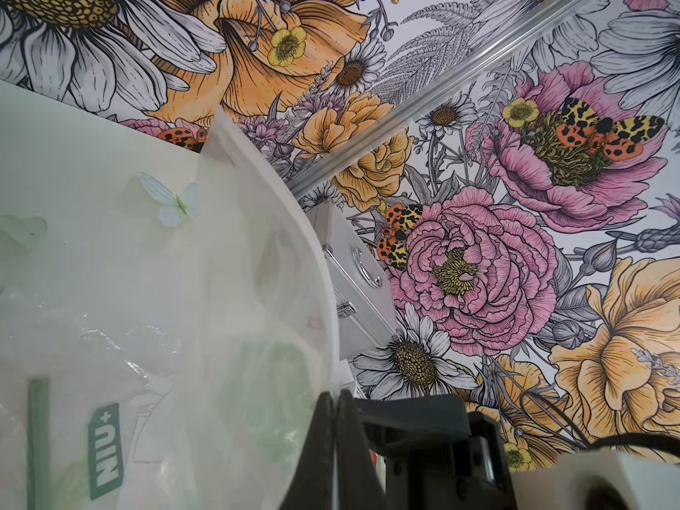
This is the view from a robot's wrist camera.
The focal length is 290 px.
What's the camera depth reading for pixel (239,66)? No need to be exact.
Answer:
approx. 41 cm
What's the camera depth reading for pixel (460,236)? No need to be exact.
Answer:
approx. 66 cm
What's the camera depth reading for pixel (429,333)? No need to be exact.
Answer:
approx. 69 cm
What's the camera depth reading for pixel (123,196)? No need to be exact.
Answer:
approx. 38 cm
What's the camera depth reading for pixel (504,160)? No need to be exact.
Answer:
approx. 62 cm
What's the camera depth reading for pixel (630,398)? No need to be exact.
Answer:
approx. 54 cm
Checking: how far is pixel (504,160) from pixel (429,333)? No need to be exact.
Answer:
approx. 40 cm
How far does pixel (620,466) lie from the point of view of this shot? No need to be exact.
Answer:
approx. 9 cm
